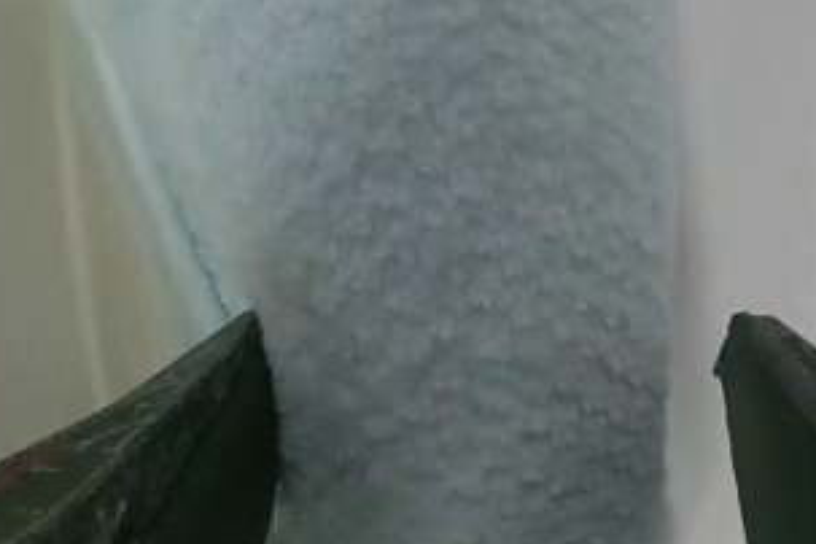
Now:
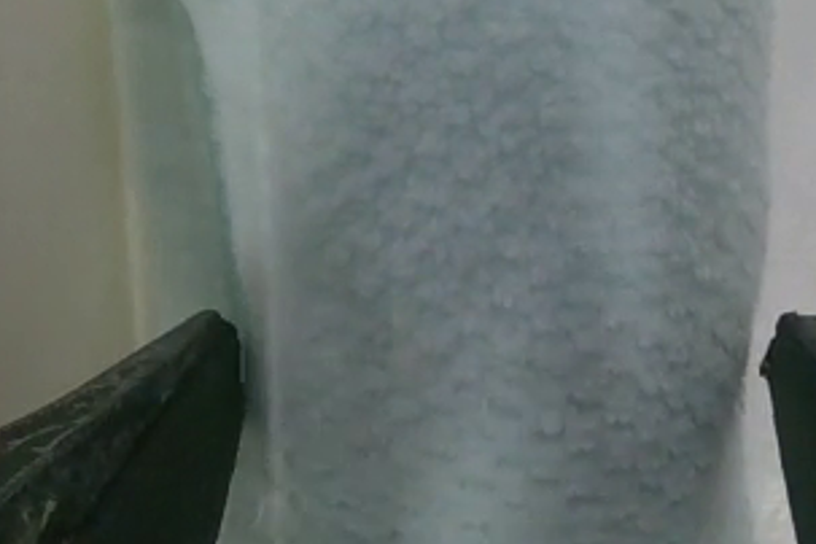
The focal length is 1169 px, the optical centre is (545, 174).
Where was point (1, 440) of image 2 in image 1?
on the gripper
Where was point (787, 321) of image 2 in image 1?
[739, 321]
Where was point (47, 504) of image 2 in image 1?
on the gripper
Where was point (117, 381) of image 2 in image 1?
on the gripper
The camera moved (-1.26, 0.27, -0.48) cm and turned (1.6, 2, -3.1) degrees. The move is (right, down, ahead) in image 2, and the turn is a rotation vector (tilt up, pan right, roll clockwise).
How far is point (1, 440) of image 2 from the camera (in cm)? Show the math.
Same point in image 1: it moves with the camera, so can't triangulate
Depth by eye ~ 9.9 cm
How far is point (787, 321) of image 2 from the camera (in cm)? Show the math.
Same point in image 1: (739, 321)
Lens distortion: small
With the camera's turn undone = (739, 321) rotated by (-1.6, -2, 3.1) degrees = (689, 363)
Parallax in x = 689 - 787 = -98 px
Pixels from centre = 689 - 545 = 144 px
Depth = (focal length * move right - pixels from centre * move ahead) / parallax = (1169 * (-1.26) - 144 * (-0.48)) / (-98) = (-1472.94 - (-69.12)) / (-98) = -1403.82 / (-98) = 14.3 cm
